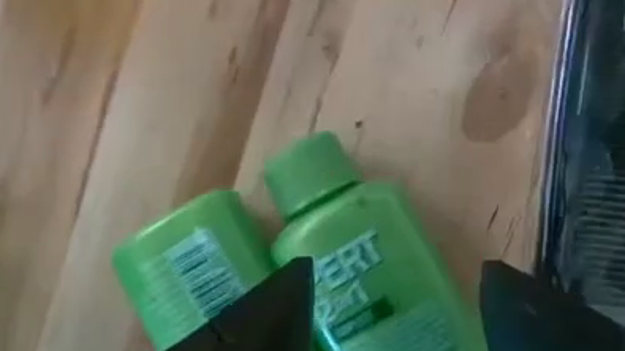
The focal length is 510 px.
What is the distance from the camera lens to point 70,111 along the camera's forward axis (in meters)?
0.157

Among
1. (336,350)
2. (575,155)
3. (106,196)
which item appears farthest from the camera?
(106,196)

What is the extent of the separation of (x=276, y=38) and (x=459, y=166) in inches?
2.46

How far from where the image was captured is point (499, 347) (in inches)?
3.52

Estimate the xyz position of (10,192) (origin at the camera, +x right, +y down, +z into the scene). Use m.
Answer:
(-0.090, 0.005, 0.159)

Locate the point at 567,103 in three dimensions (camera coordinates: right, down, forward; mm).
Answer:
(67, -19, 132)

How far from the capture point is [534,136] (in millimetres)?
133

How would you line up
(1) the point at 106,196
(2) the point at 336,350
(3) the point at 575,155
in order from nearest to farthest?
(2) the point at 336,350
(3) the point at 575,155
(1) the point at 106,196

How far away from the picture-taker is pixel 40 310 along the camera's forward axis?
0.153 metres

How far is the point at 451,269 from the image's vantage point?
13.4 centimetres

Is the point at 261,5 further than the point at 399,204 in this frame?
Yes

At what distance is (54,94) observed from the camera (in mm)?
158

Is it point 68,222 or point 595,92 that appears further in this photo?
point 68,222

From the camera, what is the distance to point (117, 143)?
0.154m

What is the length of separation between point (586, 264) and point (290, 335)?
8.6 cm

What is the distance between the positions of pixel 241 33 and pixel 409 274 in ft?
0.275

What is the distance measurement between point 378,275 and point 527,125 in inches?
2.36

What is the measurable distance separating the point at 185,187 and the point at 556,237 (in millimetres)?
102

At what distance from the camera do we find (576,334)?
0.067 m

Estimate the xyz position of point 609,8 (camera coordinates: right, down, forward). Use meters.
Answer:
(0.078, -0.044, 0.131)

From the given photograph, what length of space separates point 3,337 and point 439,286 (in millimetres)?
127

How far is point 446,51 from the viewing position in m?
0.139

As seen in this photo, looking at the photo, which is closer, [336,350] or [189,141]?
[336,350]
